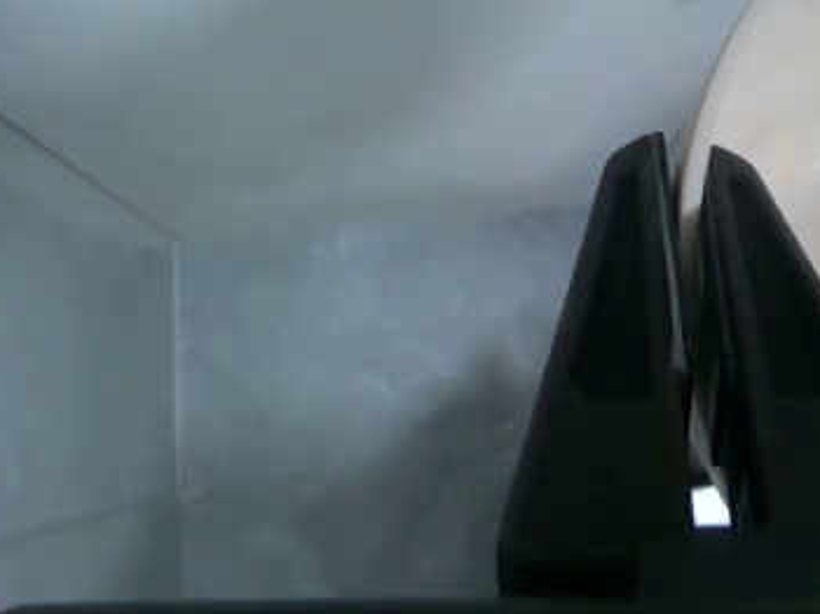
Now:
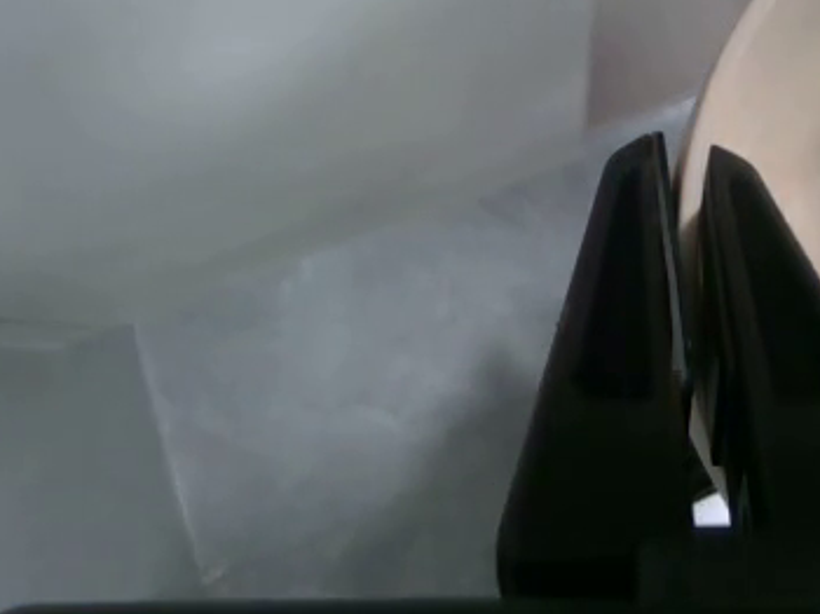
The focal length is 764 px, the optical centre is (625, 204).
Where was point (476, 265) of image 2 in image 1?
[491, 270]
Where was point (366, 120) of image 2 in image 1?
[515, 126]
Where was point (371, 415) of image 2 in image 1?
[369, 381]
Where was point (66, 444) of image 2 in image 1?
[119, 339]
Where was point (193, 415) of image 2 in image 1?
[208, 345]
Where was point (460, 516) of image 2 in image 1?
[427, 488]
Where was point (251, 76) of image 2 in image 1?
[491, 75]
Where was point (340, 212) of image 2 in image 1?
[423, 193]
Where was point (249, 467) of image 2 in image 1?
[248, 403]
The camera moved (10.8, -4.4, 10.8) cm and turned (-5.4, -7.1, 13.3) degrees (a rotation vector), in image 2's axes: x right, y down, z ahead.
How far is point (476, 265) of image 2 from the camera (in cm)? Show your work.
Match in image 1: (491, 270)
Lens distortion: small
With the camera's turn undone = (491, 270) rotated by (5.4, 7.1, -13.3) degrees = (597, 216)
Disparity in x = 597 − 476 = 121 px
Pixels from centre = 597 − 625 = -28 px
Depth = (focal length × move right − pixels from centre × move ahead) ÷ disparity = (764 × 10.8 − (-28) × 10.8) ÷ 121 = (8251.2 − (-302.4)) ÷ 121 = 8553.6 ÷ 121 = 70.7 cm
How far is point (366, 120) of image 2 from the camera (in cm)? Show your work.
Match in image 1: (515, 126)
Lens distortion: small
With the camera's turn undone = (515, 126) rotated by (5.4, 7.1, -13.3) degrees = (586, 71)
Disparity in x = 586 − 366 = 220 px
Pixels from centre = 586 − 625 = -39 px
Depth = (focal length × move right − pixels from centre × move ahead) ÷ disparity = (764 × 10.8 − (-39) × 10.8) ÷ 220 = (8251.2 − (-421.2)) ÷ 220 = 8672.4 ÷ 220 = 39.4 cm
